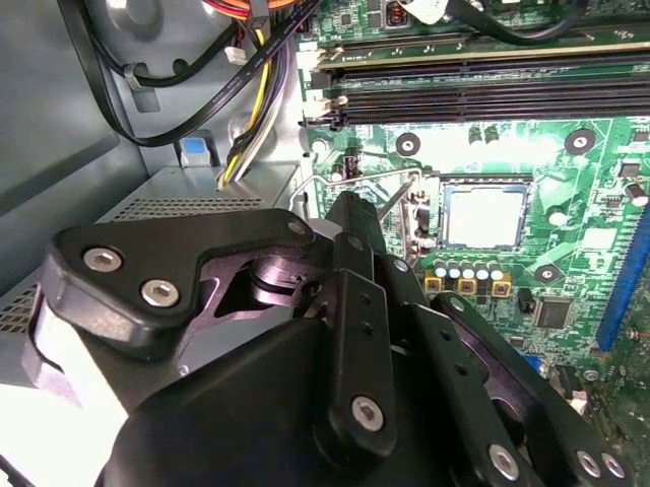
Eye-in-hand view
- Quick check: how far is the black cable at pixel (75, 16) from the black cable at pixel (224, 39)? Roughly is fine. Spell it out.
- seven centimetres
